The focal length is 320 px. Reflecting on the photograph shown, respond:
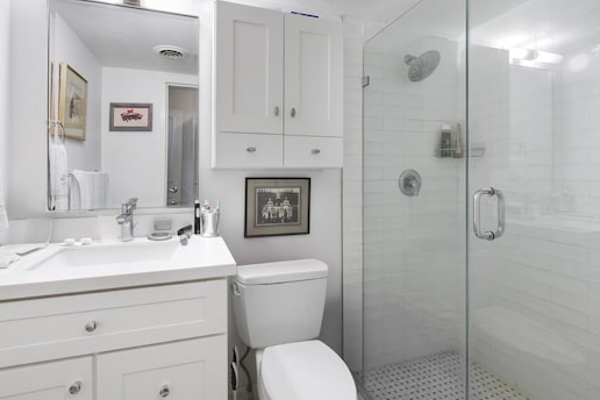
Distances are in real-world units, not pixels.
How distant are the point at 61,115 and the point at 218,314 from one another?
118 cm

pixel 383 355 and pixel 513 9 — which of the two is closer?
pixel 513 9

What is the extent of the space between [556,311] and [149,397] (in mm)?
1542

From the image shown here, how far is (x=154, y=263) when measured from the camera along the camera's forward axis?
1143mm

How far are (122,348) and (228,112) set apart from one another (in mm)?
1052

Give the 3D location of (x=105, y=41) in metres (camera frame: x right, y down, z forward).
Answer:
(-0.96, -0.78, 1.46)

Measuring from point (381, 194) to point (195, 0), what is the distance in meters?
1.49

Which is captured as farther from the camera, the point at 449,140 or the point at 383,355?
the point at 383,355

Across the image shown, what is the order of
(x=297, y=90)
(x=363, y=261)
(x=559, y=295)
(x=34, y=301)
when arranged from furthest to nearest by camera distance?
1. (x=363, y=261)
2. (x=297, y=90)
3. (x=559, y=295)
4. (x=34, y=301)

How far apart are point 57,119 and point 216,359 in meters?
1.29

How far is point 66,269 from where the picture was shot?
41.6 inches

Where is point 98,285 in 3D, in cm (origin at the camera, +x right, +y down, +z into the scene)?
(-64, 27, 98)

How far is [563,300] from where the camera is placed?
132cm

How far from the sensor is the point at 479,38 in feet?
4.48

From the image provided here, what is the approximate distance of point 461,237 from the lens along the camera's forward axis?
1462mm

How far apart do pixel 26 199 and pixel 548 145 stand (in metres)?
2.25

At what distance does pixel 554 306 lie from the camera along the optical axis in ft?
4.37

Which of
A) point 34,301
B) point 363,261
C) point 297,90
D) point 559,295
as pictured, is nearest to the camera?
point 34,301

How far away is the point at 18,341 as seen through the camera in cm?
92

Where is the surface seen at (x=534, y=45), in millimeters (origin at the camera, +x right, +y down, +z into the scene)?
(940, -626, 1310)

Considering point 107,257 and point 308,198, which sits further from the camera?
point 308,198

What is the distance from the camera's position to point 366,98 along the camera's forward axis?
197cm

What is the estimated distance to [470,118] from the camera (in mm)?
1374
